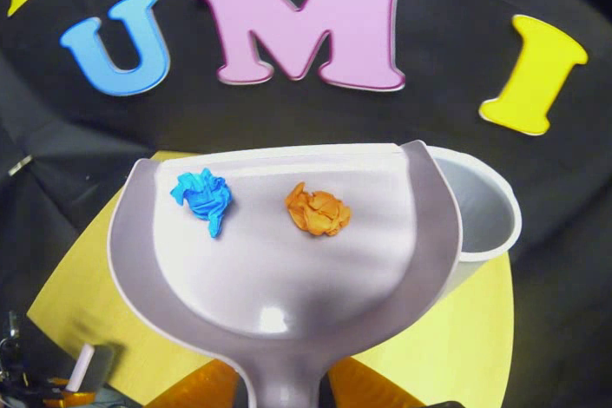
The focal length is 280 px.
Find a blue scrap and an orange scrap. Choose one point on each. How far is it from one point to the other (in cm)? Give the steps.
Blue scrap: at (202, 196), depth ≈ 17.6 cm
Orange scrap: at (318, 209), depth ≈ 16.6 cm
Difference in the image plane ≈ 7.5 cm
Depth difference = 17.6 − 16.6 = 1.0 cm
Total distance = √(difference in the image plane² + depth difference²) = √(7.5² + 1.0²) = 7.6 cm
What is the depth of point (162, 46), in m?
0.330
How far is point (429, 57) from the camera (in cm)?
28.9
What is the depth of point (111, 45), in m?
0.309
